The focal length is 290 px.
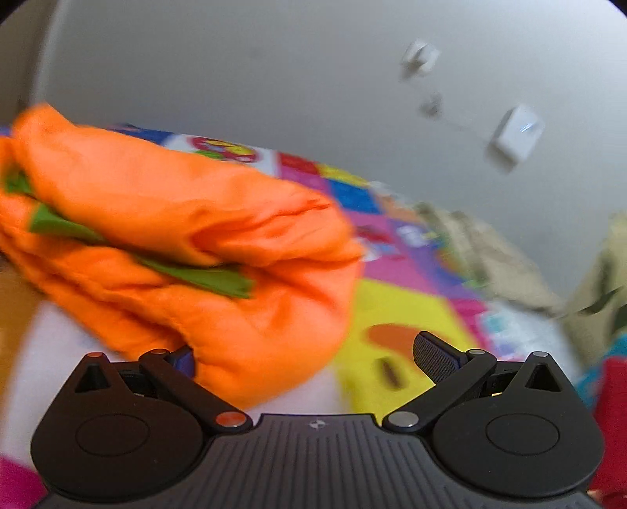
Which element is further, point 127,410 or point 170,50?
point 170,50

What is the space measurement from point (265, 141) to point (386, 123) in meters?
0.349

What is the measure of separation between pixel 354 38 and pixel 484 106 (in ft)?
1.391

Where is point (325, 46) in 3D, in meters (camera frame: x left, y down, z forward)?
(-0.013, -0.602, 0.641)

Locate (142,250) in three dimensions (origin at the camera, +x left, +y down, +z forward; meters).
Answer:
(0.092, -0.008, 0.133)

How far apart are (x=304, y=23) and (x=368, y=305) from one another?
778mm

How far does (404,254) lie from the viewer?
442mm

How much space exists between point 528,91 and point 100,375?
1073 mm

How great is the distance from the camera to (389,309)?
30.1cm

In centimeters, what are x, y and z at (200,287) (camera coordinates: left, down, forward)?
(6.0, 1.1, 13.9)

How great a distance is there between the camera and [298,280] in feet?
0.607

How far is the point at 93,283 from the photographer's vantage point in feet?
0.384

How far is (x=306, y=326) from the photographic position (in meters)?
0.167

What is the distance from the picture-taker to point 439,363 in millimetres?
105

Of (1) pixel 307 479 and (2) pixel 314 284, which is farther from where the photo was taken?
(2) pixel 314 284

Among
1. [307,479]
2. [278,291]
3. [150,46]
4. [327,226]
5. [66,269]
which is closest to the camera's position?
[307,479]

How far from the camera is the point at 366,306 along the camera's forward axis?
11.23 inches

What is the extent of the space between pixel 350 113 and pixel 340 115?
28mm

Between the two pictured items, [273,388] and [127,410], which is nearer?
[127,410]

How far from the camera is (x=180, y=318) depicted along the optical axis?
126 millimetres

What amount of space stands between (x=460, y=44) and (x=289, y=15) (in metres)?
0.486

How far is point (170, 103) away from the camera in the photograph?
28.44 inches

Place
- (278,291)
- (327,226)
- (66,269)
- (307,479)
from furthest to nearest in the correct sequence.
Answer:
(327,226), (278,291), (66,269), (307,479)
